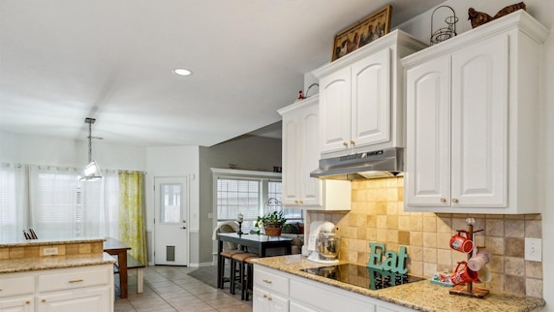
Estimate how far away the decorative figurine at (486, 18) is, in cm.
185.6
